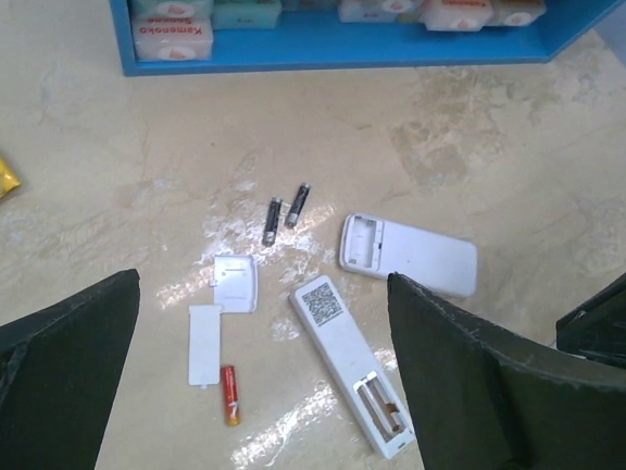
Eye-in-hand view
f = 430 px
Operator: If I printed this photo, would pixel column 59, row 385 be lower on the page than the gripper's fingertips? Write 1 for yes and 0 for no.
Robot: 1
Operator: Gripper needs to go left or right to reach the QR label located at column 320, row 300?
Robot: right
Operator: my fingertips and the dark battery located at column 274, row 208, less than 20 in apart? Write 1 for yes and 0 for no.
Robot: 1
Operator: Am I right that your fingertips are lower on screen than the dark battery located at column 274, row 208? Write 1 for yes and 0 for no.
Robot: 1
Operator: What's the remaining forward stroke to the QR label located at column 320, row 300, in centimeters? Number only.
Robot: 9.8
